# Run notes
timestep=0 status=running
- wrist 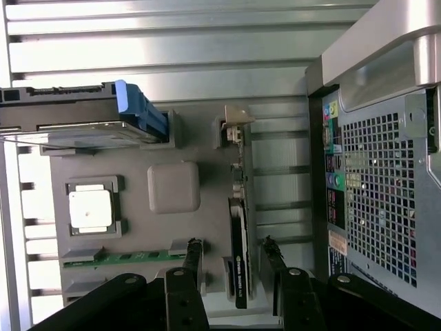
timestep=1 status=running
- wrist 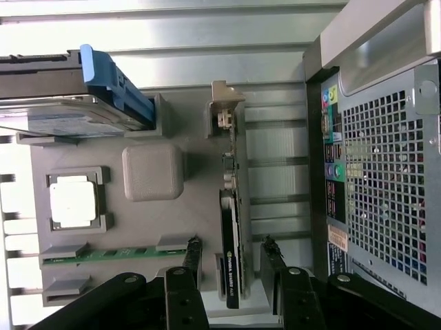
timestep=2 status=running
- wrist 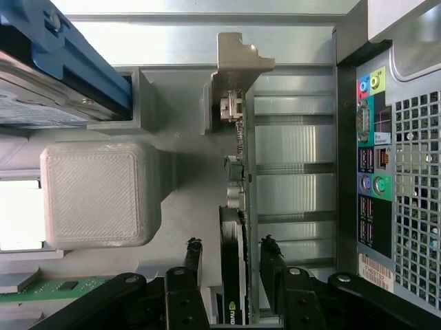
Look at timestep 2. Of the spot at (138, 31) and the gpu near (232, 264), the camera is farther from the spot at (138, 31).
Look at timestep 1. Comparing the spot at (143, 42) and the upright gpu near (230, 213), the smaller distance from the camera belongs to the upright gpu near (230, 213).
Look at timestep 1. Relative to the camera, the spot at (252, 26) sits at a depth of 0.280 metres.
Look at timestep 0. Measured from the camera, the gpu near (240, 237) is 0.223 metres away.
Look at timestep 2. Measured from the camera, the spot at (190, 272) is 0.104 metres away.
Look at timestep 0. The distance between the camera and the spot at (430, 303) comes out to 0.155 metres.
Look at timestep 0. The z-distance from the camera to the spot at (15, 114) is 0.142 metres.
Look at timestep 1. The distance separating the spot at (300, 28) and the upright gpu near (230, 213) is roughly 0.211 metres.
